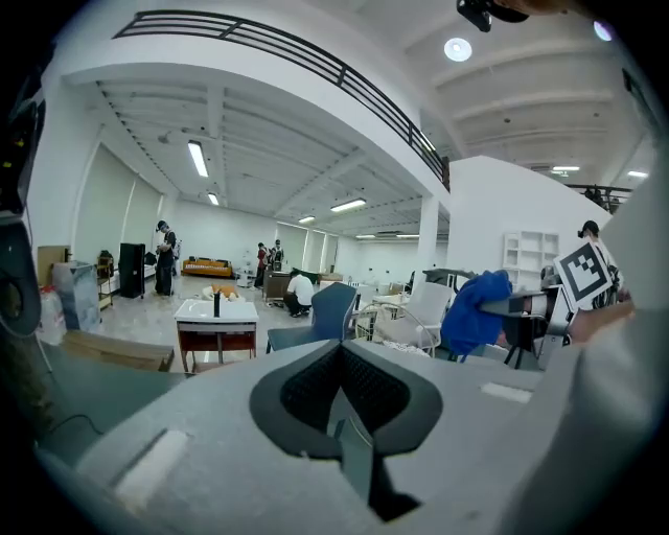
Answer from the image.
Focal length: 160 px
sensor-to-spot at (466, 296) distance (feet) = 0.6
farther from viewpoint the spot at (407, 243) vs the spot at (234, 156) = spot at (407, 243)
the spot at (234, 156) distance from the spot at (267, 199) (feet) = 7.1
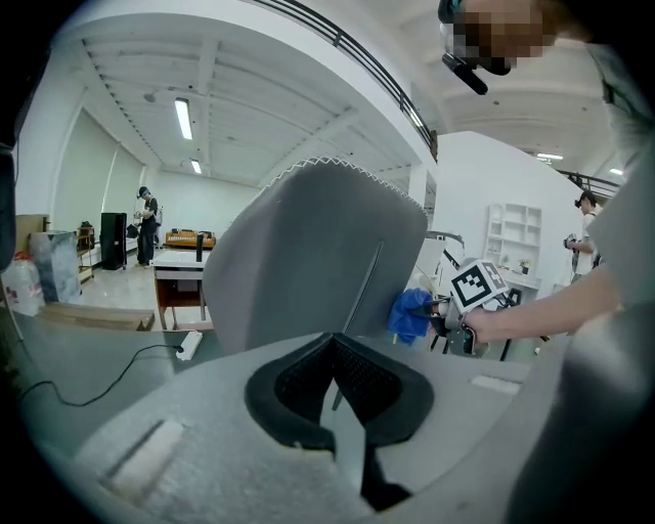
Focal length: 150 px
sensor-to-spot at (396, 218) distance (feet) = 0.7
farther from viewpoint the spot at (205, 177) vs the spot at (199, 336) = spot at (205, 177)
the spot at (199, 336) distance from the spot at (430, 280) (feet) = 5.6
